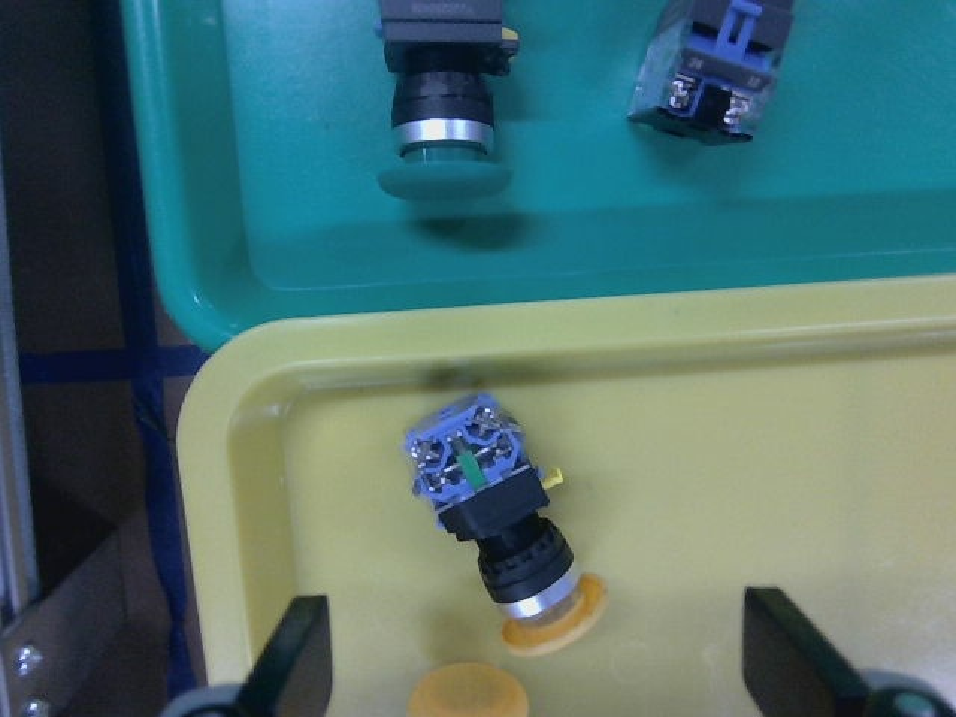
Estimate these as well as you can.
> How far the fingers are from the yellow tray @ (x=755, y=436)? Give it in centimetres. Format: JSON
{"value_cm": 14.0}
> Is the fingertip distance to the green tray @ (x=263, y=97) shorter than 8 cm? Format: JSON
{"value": false}
